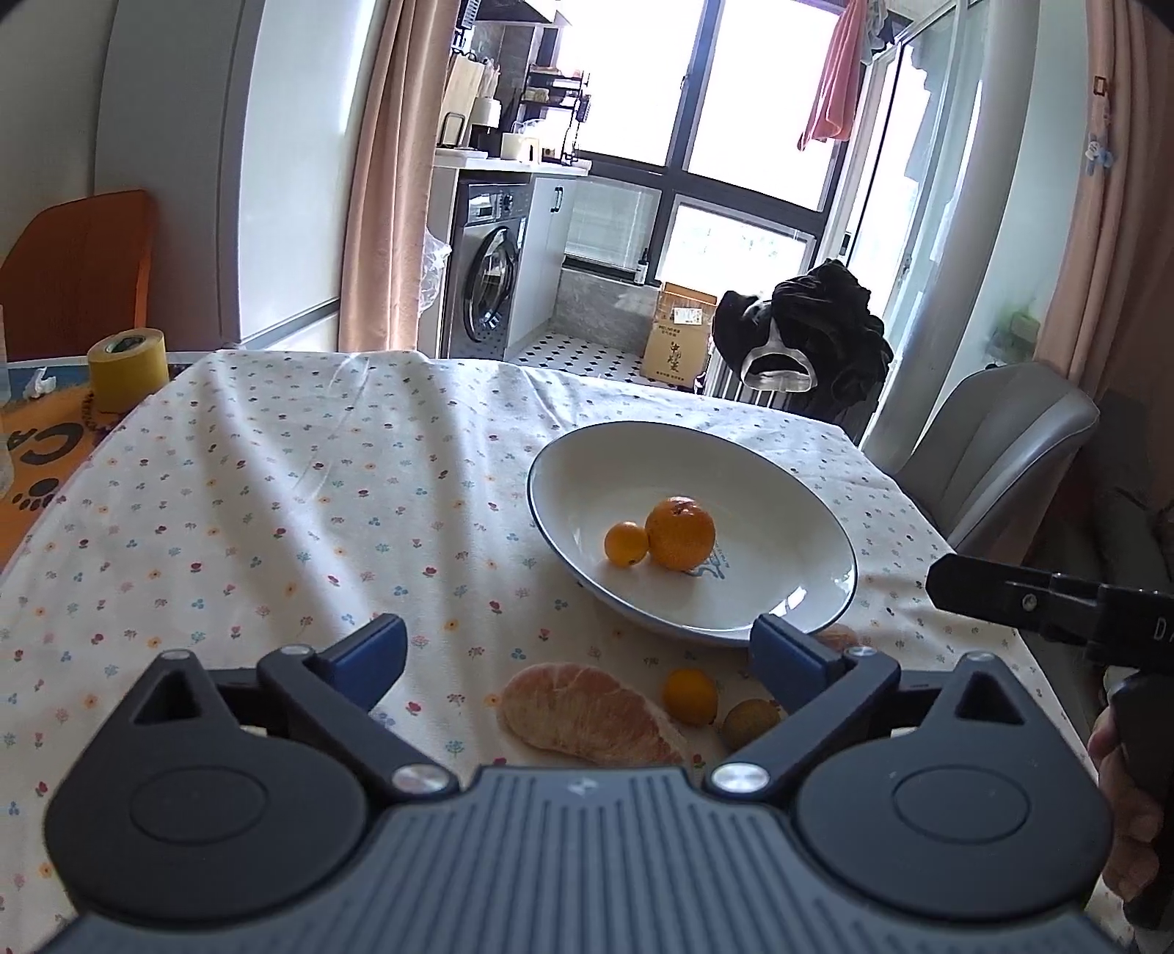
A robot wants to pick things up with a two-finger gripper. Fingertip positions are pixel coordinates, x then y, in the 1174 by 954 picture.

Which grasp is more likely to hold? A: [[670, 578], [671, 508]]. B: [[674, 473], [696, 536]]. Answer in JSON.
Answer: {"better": "A", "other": "finger_hits_object"}

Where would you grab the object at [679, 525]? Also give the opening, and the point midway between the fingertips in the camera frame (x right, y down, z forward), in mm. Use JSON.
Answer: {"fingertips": [[620, 517], [735, 564]], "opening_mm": 75, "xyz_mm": [58, 30, 320]}

